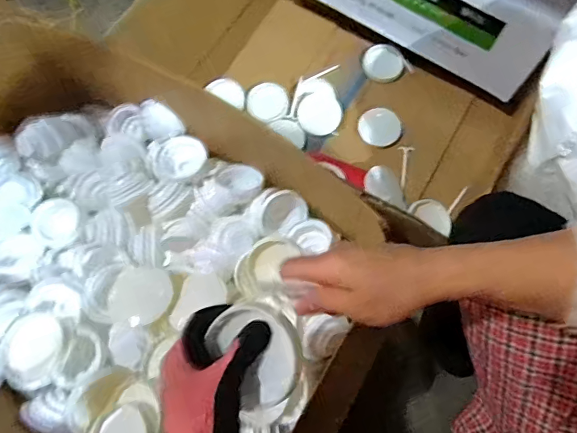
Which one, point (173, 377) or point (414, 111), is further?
point (414, 111)

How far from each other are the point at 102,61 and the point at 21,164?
230 mm

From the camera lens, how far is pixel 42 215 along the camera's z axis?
826 millimetres

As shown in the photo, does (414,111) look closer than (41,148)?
No

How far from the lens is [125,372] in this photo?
64.9cm

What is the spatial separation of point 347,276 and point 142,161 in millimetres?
577

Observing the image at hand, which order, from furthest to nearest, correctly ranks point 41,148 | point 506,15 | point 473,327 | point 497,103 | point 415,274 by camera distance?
1. point 497,103
2. point 41,148
3. point 506,15
4. point 473,327
5. point 415,274

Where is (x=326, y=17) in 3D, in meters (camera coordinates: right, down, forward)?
(0.091, -0.471, 1.035)

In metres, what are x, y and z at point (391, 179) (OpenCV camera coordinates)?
(0.201, -0.073, 0.859)

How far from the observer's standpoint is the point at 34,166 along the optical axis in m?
0.838

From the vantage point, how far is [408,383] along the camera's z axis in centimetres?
82.2

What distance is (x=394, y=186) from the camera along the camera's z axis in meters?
0.853

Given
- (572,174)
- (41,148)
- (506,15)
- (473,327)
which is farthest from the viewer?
(41,148)

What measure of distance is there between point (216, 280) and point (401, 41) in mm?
624

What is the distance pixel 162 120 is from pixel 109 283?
0.289 m

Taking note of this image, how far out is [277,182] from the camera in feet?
2.468

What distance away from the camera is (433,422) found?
31.53 inches

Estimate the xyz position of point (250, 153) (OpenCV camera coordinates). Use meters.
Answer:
(-0.059, -0.102, 0.731)

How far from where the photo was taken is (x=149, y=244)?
0.757 metres

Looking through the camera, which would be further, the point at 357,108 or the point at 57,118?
the point at 357,108

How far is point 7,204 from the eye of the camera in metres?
0.832

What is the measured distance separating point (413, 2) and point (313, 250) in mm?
514

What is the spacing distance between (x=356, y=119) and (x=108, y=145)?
1.595 ft
